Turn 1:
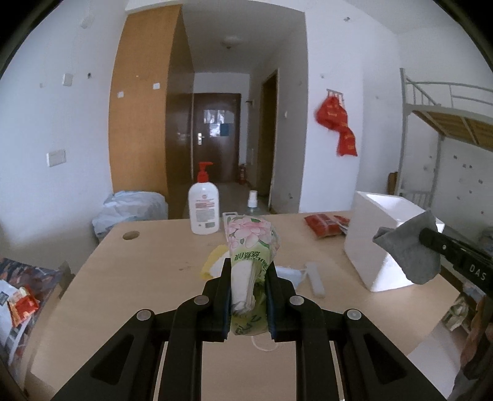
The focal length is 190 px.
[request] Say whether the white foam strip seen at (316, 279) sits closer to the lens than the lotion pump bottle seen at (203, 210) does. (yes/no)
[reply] yes
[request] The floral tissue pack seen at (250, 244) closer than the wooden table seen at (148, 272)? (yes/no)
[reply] yes
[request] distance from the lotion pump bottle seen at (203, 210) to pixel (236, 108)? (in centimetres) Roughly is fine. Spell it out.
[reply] three hundred eighty-nine centimetres
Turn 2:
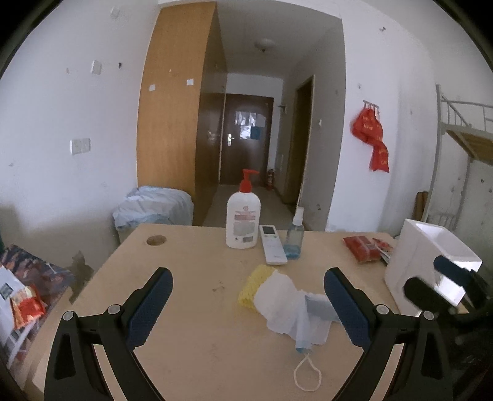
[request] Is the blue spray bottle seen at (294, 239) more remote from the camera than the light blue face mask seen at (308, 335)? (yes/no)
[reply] yes
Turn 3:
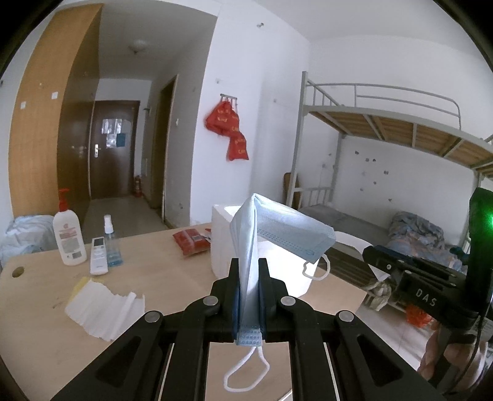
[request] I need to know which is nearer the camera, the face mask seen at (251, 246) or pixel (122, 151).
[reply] the face mask seen at (251, 246)
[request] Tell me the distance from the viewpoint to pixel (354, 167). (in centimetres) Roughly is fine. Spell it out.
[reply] two hundred three centimetres
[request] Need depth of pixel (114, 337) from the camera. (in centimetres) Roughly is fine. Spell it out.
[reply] twenty centimetres
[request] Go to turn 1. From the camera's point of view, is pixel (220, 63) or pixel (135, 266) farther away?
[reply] pixel (220, 63)
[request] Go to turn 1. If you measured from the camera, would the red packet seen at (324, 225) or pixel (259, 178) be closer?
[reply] the red packet seen at (324, 225)
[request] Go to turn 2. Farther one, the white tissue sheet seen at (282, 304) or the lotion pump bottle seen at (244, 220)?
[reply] the lotion pump bottle
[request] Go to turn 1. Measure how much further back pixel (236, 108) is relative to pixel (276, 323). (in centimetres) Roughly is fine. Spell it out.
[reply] three hundred fifty-eight centimetres
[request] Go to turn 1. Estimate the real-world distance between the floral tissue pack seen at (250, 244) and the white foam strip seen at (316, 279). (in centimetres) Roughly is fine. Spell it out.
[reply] thirty-one centimetres
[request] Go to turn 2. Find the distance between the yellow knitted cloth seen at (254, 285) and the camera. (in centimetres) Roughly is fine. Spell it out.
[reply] thirty-two centimetres
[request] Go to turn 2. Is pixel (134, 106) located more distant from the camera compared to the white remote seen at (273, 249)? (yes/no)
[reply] yes
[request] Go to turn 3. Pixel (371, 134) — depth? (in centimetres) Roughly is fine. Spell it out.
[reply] one hundred fifty-eight centimetres
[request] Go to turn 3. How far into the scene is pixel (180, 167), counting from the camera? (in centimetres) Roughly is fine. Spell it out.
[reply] one hundred eighty-five centimetres
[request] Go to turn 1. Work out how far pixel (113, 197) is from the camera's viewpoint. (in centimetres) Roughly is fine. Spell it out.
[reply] one hundred forty-two centimetres
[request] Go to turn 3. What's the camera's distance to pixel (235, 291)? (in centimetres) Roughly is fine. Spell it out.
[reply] eight centimetres
